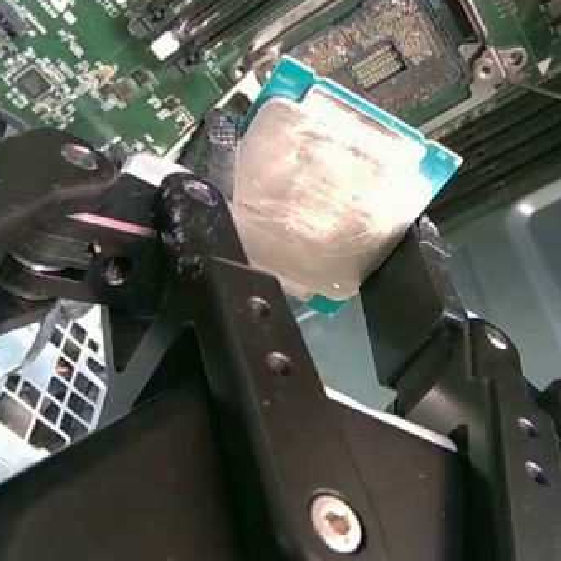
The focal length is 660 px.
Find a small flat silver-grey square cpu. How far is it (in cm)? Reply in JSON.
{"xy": [331, 204], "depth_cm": 14.1}
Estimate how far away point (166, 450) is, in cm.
6.9
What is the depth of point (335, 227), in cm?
14.4
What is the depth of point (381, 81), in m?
0.265
